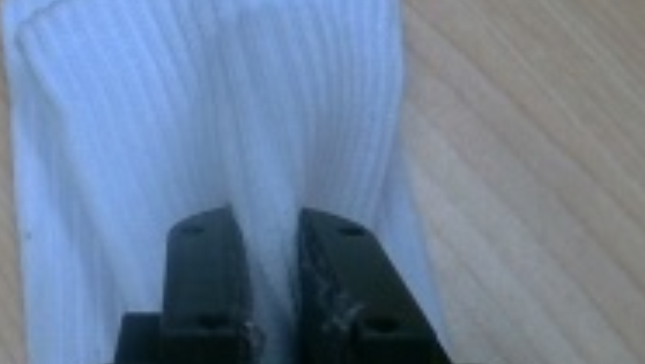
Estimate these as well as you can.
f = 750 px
From the lens, the sock at (202, 88) is about 11.2 centimetres away.
The camera sees the point at (244, 185) at a depth of 10.3 centimetres.
Of the pair the point at (161, 67) and the point at (442, 199), the one farther out is the point at (442, 199).
The point at (355, 74) sits 12.4 centimetres from the camera.
The camera is separated from the point at (157, 53) by 11.6 centimetres.
The point at (442, 331) has a depth from the camera of 13.6 centimetres.
